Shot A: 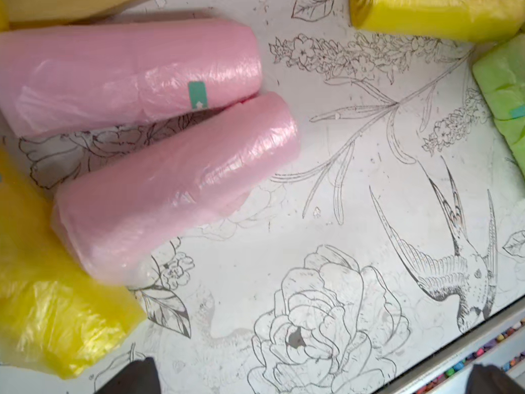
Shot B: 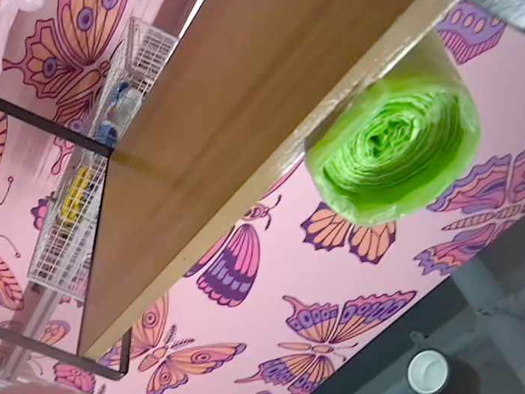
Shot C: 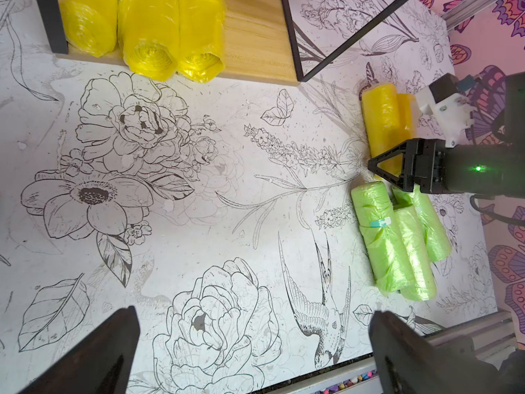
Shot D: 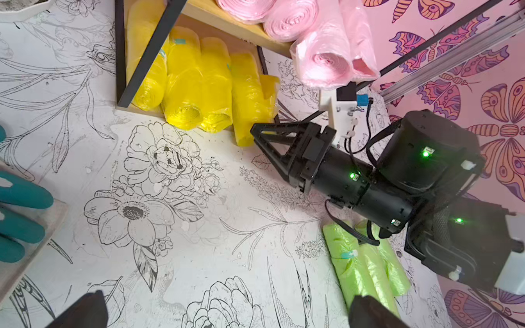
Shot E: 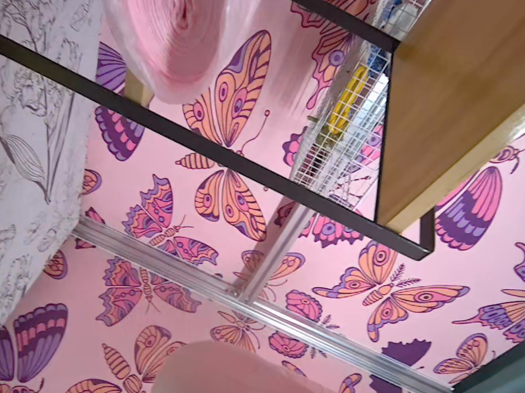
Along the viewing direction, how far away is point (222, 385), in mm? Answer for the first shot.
~261 mm
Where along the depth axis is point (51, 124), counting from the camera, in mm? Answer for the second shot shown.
~445 mm
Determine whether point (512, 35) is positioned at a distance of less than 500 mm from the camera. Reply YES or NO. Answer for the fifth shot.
YES
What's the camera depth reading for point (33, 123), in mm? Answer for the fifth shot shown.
~477 mm
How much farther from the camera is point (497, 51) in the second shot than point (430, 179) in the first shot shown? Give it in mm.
458 mm
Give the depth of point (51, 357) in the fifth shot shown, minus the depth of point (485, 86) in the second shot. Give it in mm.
-116 mm
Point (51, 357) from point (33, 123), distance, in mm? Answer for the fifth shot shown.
~406 mm
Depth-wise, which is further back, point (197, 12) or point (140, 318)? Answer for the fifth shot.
Point (140, 318)
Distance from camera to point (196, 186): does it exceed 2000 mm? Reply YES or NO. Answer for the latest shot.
NO
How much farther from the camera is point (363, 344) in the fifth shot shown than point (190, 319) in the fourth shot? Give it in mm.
675 mm
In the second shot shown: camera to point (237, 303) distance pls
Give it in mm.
~913 mm
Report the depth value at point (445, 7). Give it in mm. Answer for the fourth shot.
~749 mm
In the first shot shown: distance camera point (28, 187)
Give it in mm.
~213 mm
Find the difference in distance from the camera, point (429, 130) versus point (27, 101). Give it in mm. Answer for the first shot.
~91 mm
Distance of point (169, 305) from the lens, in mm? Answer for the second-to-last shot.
~280 mm
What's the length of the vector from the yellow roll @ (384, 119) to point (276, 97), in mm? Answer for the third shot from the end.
~184 mm
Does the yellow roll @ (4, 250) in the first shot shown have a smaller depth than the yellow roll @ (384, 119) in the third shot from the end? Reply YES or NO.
YES
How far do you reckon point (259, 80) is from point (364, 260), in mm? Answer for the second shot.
~691 mm
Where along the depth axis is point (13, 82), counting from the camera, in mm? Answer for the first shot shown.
~194 mm
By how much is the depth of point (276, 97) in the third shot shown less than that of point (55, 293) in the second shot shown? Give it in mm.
421 mm
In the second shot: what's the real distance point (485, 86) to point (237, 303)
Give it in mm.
~435 mm
